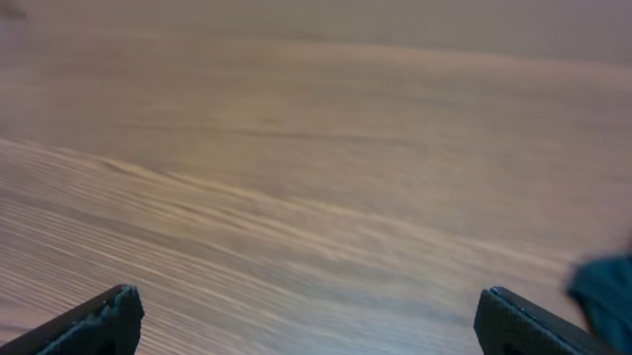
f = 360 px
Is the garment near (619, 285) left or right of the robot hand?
Right
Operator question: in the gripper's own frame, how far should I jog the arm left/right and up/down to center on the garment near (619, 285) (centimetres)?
Right 21.4 cm; down 10.2 cm
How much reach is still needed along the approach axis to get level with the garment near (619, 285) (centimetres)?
12.2 cm
